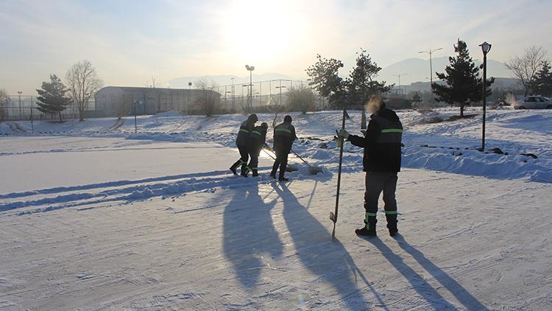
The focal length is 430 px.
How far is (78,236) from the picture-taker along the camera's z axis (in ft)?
17.9

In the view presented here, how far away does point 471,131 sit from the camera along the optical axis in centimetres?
2158

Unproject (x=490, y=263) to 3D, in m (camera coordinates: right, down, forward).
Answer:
(2.23, 1.12, 4.43)

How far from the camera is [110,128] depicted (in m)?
48.8

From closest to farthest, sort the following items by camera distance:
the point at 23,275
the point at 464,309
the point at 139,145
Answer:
the point at 464,309, the point at 23,275, the point at 139,145

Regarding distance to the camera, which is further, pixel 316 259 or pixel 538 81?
pixel 538 81

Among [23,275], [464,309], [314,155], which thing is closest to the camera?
[464,309]

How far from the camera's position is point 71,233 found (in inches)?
219

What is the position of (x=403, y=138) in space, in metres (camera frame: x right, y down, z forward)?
(6.25, -0.85, 20.91)

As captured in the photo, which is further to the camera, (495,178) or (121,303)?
(495,178)

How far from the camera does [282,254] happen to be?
15.5ft

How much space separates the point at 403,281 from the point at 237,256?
1747 mm

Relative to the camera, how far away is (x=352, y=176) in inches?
414

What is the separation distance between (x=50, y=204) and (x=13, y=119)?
231 ft

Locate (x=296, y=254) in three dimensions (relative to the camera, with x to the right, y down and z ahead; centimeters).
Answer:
(22, 110, 474)

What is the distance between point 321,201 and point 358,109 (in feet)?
114

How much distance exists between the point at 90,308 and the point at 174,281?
78 centimetres

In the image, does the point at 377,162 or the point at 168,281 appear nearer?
the point at 168,281

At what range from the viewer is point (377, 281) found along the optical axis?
4.00m

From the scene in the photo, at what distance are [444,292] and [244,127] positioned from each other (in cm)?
711

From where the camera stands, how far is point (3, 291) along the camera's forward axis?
148 inches

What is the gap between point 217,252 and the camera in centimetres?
480

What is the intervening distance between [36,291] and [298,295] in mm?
2316
